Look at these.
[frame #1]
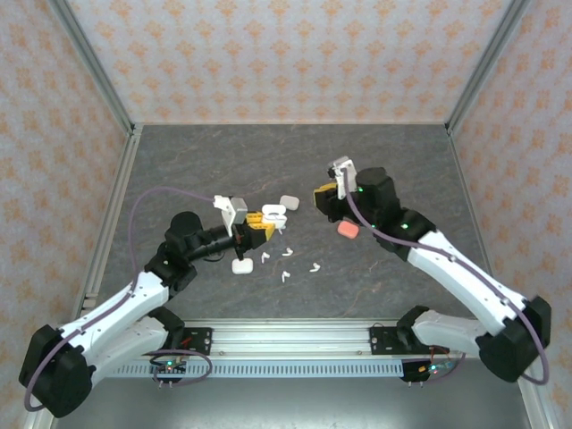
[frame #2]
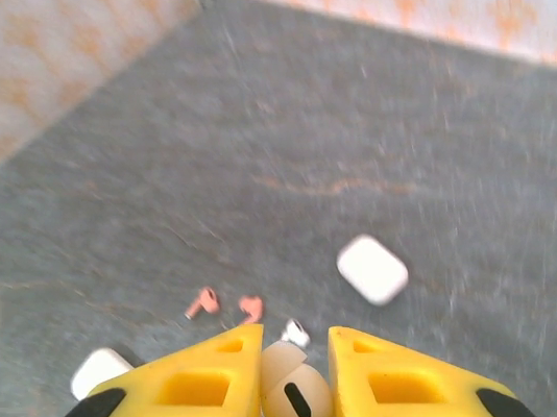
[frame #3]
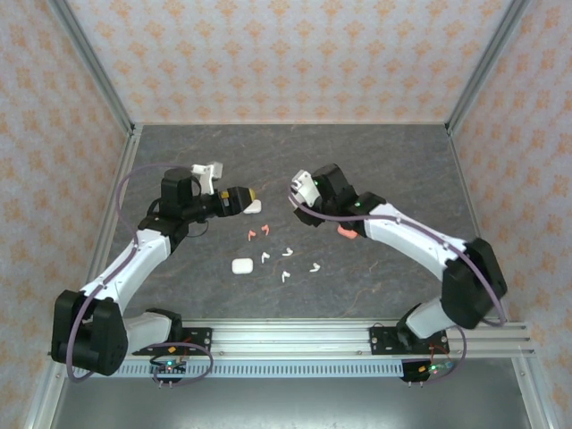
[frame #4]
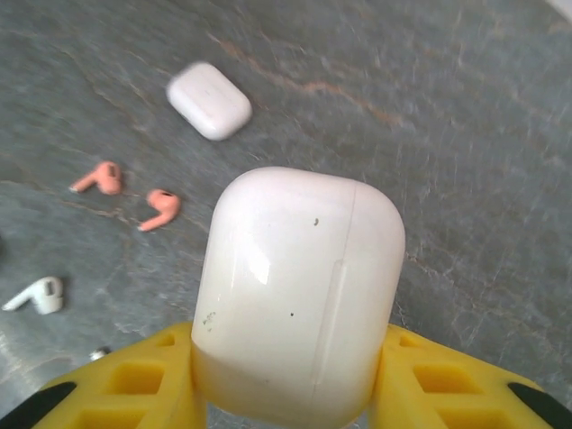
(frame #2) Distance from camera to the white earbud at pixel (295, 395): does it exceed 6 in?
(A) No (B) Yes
A
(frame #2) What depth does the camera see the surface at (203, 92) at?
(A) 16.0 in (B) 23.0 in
B
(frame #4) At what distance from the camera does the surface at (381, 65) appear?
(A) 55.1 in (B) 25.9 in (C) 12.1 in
C
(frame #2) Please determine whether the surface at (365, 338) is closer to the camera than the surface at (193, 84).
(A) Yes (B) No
A
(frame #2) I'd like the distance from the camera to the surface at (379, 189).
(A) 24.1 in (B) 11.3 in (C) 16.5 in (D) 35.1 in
C
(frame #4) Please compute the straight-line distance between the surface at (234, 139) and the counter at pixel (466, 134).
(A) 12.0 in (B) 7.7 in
B
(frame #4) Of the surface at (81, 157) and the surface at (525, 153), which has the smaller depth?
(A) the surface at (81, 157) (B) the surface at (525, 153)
A
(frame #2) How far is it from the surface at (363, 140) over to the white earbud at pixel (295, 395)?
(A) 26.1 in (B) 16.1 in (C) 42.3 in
B
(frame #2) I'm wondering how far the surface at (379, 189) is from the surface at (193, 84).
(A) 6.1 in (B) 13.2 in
B
